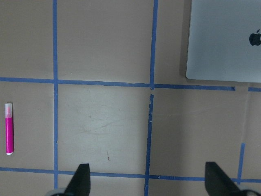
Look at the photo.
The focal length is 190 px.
### Sideways distance, fingertips to the silver-grey notebook located at (224, 41)? [inches] Roughly is fine. Say it as you would aloud.
eight inches to the right

### Tell me the distance from the viewpoint to the silver-grey notebook located at (224, 41). [inches] Roughly is fine. Say it as you would aloud.
eighteen inches

### For the silver-grey notebook located at (224, 41), give the up-or-down offset from the gripper's boresight in the wrist image. [inches] Roughly is fine. Say it as you would aloud.
six inches up

